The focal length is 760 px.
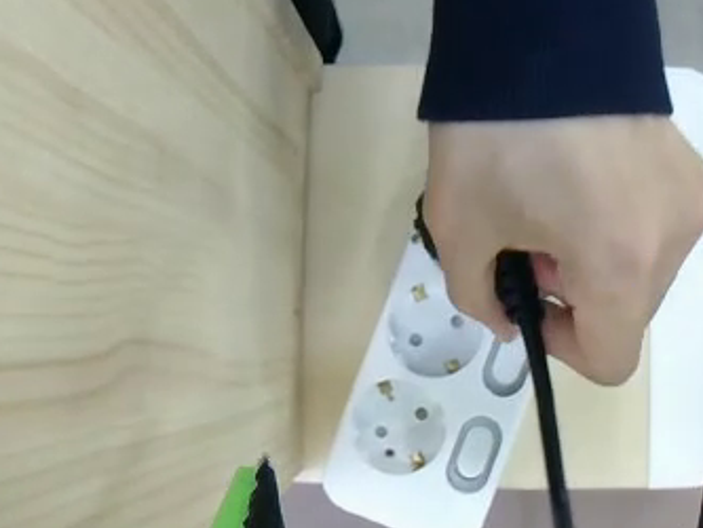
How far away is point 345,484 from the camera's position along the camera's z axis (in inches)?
11.83

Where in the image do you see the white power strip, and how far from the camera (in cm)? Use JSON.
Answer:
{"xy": [427, 423], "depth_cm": 30.0}

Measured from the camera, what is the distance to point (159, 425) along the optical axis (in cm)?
19.2

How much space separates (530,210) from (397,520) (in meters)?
0.153

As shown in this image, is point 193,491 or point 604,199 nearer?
point 604,199

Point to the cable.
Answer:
(554, 467)

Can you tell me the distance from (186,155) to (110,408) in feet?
0.254

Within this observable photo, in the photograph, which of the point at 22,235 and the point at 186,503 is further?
the point at 186,503

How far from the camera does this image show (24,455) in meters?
0.130

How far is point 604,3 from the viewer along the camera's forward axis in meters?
0.190

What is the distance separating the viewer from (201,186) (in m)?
0.223

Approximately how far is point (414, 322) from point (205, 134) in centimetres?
13.1

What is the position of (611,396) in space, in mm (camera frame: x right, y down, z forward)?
(114, 59, 324)

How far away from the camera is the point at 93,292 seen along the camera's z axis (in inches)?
6.27

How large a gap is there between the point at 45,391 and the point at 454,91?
0.430 feet

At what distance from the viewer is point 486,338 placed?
0.985 ft

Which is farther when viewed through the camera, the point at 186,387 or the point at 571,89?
the point at 186,387

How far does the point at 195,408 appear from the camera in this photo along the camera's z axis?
0.714 feet

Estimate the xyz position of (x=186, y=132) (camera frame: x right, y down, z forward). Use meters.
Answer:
(-0.046, -0.036, 0.209)
